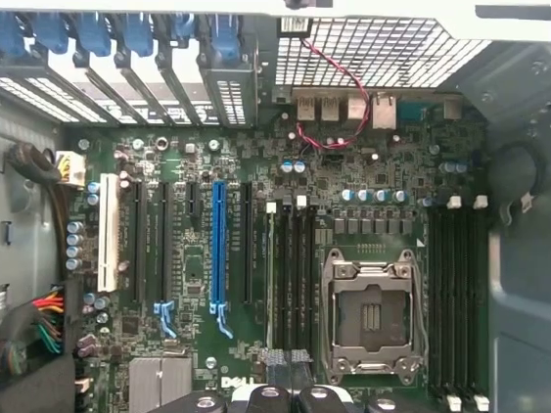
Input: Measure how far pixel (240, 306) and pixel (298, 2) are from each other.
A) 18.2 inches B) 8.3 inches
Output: B
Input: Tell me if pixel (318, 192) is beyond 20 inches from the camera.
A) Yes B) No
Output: B
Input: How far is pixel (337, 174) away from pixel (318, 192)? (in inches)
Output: 0.8 inches
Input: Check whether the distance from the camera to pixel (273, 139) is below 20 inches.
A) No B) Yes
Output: B
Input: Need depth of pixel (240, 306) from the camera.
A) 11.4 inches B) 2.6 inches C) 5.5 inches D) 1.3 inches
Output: A
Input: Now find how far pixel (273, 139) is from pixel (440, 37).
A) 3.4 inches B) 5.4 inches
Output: B
